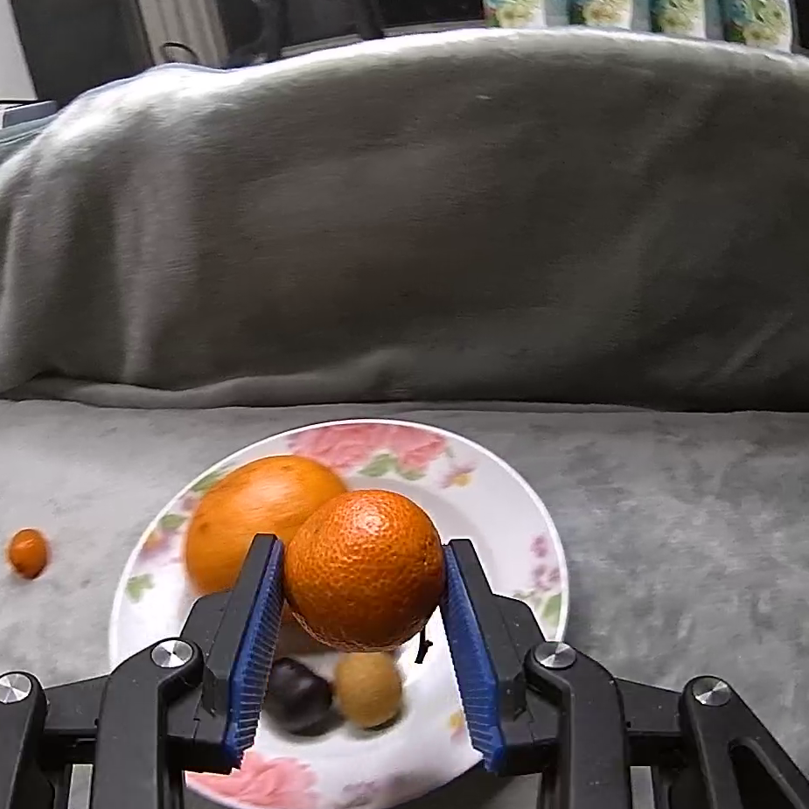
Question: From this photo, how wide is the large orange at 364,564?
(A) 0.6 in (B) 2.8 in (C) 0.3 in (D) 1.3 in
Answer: (D) 1.3 in

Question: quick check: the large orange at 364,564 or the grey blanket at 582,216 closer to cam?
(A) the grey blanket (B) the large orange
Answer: (B) the large orange

